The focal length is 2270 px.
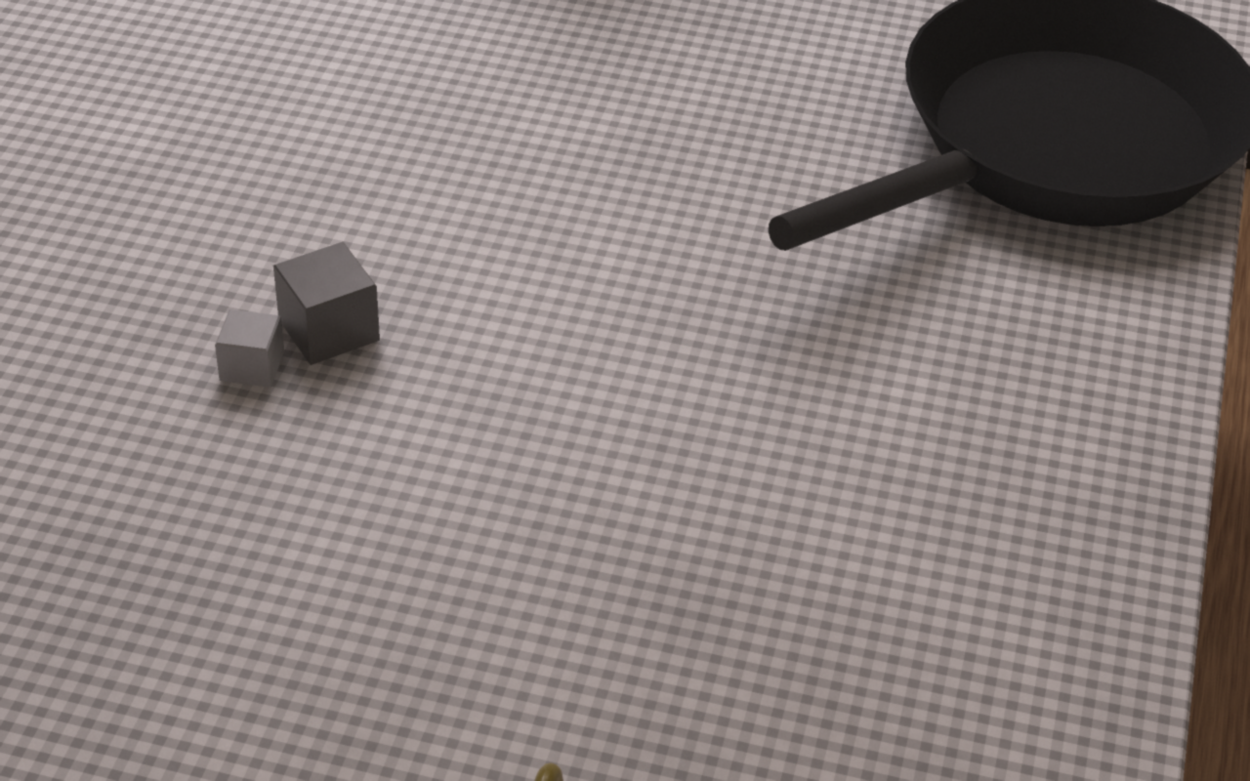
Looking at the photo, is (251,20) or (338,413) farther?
(251,20)

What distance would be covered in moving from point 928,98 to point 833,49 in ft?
0.326

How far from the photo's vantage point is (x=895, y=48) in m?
1.628

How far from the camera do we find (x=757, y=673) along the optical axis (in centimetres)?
121.7

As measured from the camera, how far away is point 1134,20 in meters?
1.609

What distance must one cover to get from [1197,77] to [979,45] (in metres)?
0.152

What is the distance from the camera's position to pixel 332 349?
1.375 meters

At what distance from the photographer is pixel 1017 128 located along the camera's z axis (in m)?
1.559

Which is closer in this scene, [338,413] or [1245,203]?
[338,413]

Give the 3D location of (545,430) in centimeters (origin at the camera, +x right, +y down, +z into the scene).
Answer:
(-4.7, 2.3, 134.3)

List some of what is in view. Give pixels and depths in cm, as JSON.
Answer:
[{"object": "pan", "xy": [1060, 114], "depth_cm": 157.2}]

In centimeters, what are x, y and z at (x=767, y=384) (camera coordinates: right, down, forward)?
(8.6, -0.4, 137.7)

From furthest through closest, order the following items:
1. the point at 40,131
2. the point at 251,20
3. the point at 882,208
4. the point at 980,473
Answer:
the point at 251,20 > the point at 40,131 > the point at 882,208 > the point at 980,473

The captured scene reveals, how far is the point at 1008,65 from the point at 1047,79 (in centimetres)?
3.0

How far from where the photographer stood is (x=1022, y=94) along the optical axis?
158.7 cm

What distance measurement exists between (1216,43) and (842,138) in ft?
0.888

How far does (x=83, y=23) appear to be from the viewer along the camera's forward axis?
1.617m

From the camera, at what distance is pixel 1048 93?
5.214ft
